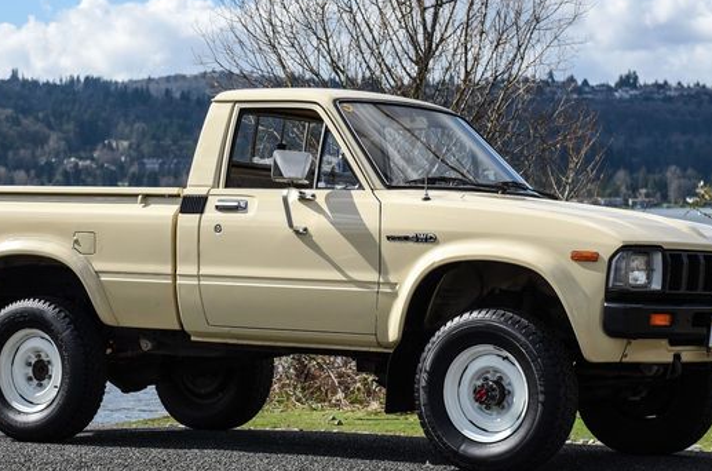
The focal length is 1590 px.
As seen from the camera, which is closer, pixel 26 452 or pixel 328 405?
pixel 26 452

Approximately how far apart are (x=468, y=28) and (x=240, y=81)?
290 cm

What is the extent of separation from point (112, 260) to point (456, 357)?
242cm

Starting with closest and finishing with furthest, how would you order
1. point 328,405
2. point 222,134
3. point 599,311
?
point 599,311, point 222,134, point 328,405

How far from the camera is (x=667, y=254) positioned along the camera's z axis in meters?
8.44

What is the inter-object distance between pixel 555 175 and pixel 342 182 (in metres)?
9.62

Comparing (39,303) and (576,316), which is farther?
(39,303)

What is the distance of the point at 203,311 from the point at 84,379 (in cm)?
101

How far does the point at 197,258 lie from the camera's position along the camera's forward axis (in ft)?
31.3

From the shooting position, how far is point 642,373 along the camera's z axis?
28.9 ft

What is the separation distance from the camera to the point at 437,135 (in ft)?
31.6

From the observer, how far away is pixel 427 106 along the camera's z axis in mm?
9994

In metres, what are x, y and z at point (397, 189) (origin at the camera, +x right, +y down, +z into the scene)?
(0.24, -0.26, 9.07)

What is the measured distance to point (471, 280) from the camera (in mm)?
9129

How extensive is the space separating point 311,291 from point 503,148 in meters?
9.15

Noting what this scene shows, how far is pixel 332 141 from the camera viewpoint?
30.9ft

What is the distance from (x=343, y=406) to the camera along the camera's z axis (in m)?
16.2

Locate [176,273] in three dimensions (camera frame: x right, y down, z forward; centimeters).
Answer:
(-109, 23, 964)

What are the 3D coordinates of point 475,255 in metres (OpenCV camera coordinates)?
(0.64, 0.11, 8.55)

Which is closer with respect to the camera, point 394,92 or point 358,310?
point 358,310

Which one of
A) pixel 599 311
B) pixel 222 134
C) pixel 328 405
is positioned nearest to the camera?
pixel 599 311

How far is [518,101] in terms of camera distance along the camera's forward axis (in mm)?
18203

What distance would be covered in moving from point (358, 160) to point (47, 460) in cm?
251
